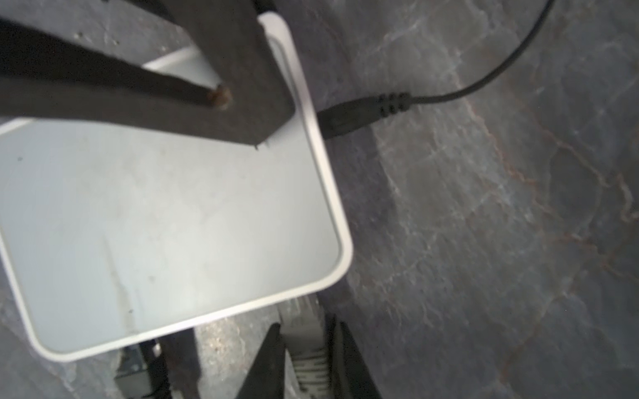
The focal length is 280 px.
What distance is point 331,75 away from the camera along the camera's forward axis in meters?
0.091

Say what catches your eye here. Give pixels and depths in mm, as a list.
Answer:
- black power lead (357, 112): 86 mm
- dark plug (139, 373): 93 mm
- grey plug (307, 353): 90 mm

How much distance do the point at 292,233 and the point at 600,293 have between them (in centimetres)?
10.1

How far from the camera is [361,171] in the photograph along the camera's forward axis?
0.312 feet

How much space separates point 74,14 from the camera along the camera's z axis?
0.306 feet

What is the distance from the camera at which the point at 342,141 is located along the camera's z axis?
3.71 inches

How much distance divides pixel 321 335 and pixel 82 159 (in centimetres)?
8.7

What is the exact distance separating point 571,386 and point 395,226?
0.248 feet

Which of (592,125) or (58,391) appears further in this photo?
(58,391)

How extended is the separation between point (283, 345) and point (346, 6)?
0.340 ft

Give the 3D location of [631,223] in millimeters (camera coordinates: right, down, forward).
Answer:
(97, 6, 93)

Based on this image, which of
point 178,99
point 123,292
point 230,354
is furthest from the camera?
point 230,354

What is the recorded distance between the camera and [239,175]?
3.01 inches

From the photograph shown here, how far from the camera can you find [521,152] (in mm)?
92

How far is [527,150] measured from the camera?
92mm

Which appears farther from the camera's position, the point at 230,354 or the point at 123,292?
the point at 230,354

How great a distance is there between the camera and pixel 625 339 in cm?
9.8

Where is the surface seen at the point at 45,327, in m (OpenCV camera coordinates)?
(-0.088, 0.038, 0.088)
